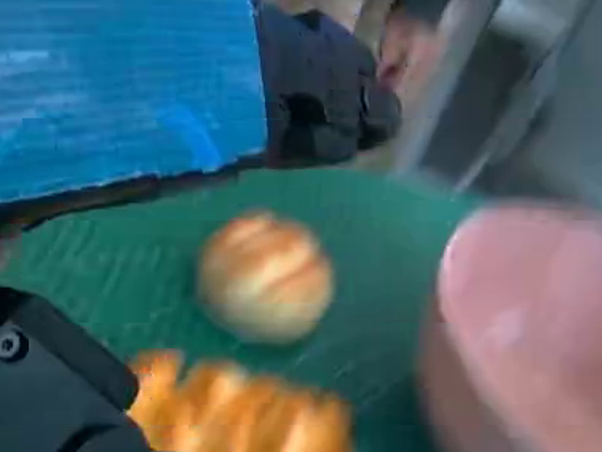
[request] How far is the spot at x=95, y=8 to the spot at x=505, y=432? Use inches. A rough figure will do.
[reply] 9 in
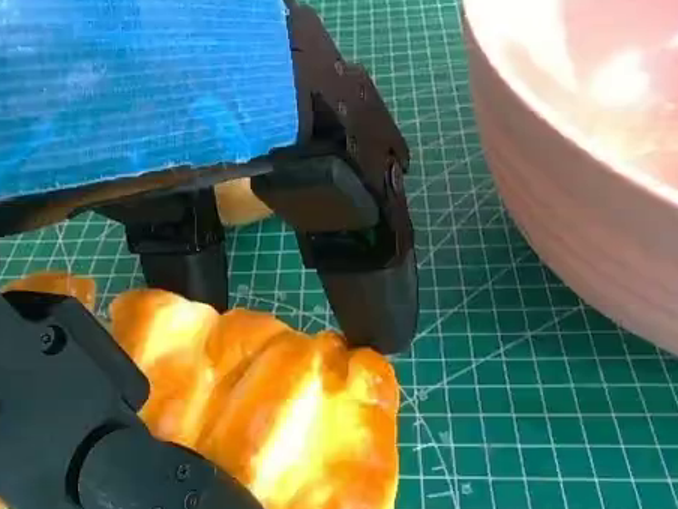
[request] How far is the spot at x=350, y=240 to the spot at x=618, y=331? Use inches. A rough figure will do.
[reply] 4 in
